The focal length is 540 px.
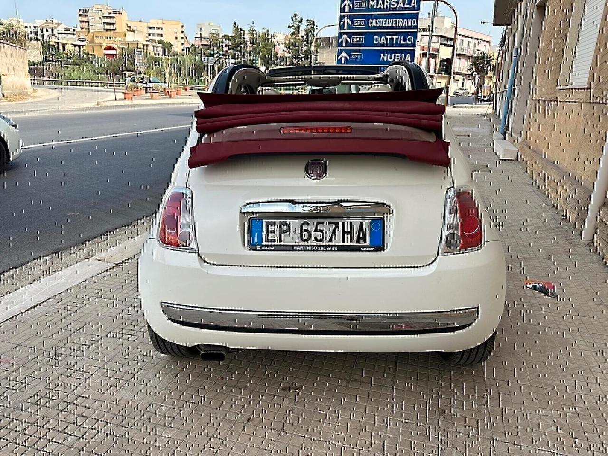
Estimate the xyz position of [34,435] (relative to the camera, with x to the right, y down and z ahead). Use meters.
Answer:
(-1.25, 0.96, 2.50)

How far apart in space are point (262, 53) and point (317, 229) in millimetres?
57524

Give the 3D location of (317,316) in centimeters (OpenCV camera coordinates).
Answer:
(6, 40, 244)

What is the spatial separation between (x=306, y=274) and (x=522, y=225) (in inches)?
180

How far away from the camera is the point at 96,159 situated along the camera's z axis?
34.0ft

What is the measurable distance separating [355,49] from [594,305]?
1005 centimetres

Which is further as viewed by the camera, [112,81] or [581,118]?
[112,81]

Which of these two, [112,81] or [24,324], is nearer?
[24,324]

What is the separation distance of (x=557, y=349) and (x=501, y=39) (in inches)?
1216

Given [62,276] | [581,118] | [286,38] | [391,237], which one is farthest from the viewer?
[286,38]

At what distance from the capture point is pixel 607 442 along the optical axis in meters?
2.50

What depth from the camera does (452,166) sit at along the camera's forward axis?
2.62 m

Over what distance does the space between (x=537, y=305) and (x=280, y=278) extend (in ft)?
8.00

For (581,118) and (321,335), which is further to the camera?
(581,118)

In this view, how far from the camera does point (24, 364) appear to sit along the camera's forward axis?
310cm

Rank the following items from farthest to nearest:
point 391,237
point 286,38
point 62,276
point 286,38, point 62,276, point 391,237

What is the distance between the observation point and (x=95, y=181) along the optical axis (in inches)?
328

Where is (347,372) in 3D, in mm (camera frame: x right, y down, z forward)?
(250, 822, 3062)

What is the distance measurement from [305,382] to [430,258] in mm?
1046

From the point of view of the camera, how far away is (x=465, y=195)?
2561 millimetres

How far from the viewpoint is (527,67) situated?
1320 centimetres

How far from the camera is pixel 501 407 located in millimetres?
2750

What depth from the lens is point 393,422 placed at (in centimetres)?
262
